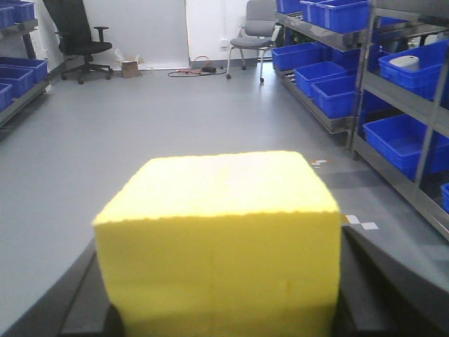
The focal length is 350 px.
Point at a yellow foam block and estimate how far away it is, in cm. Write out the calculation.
Position in the image: (221, 239)
Endpoints: (95, 243), (340, 243)
Size in pixels = 340 − 95 = 245 px
Actual size ≈ 5.4 cm
Distance = focal length × actual size ÷ size in pixels = 350 × 5.4 ÷ 245 = 7.7 cm
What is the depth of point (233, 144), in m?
2.494
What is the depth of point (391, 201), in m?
1.773
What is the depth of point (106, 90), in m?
3.864
